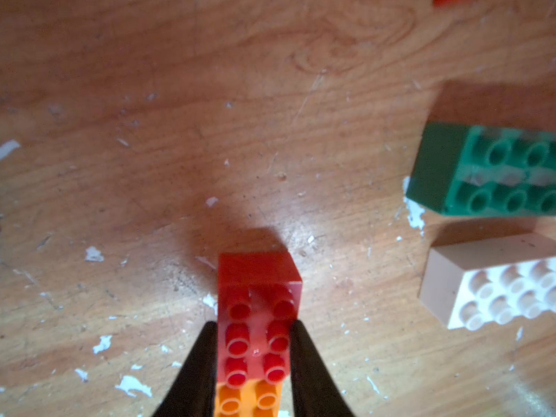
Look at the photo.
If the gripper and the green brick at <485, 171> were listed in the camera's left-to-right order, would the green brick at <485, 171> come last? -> yes
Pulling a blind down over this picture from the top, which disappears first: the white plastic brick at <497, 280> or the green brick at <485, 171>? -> the green brick
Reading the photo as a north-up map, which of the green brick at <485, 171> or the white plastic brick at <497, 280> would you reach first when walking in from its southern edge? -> the white plastic brick
